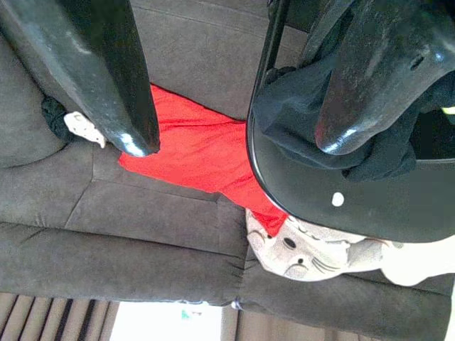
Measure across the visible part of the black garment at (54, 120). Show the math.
Real size ~ 4.9 cm
Endpoints: (47, 124), (63, 116)
Size in the image = sqrt((63 - 47)**2 + (124 - 116)**2) = 18 px
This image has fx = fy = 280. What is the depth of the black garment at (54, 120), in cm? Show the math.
Depth = focal length * real size / size in the image = 280 * 4.9 / 18 = 76.2 cm
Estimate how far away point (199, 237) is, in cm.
95.6
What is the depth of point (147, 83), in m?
0.088
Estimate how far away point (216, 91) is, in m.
0.629
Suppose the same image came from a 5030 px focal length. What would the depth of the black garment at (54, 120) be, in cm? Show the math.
Depth = focal length * real size / size in the image = 5030 * 4.9 / 18 = 1369.3 cm
